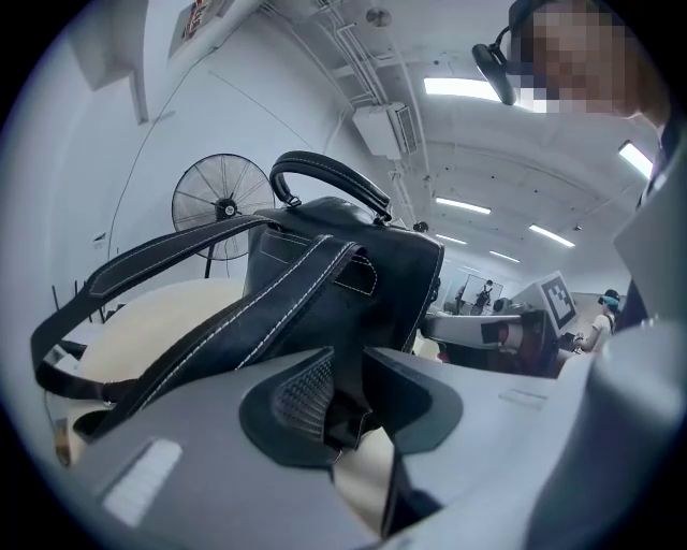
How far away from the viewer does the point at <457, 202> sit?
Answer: 2.820 meters.
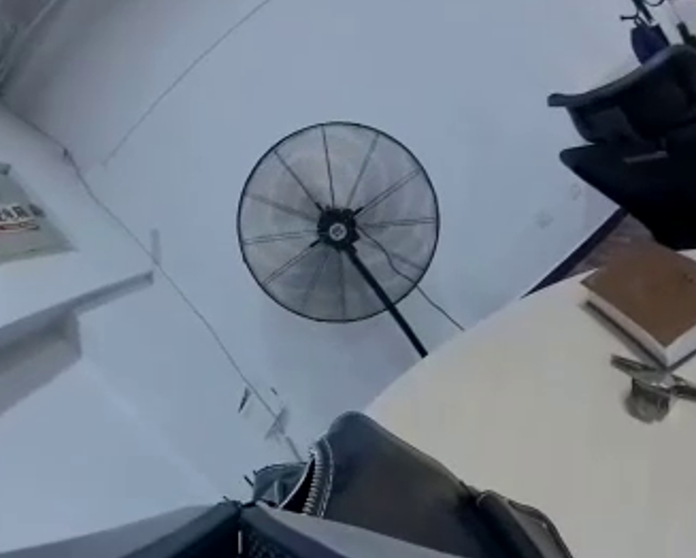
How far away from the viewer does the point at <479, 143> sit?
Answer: 1.615 meters.
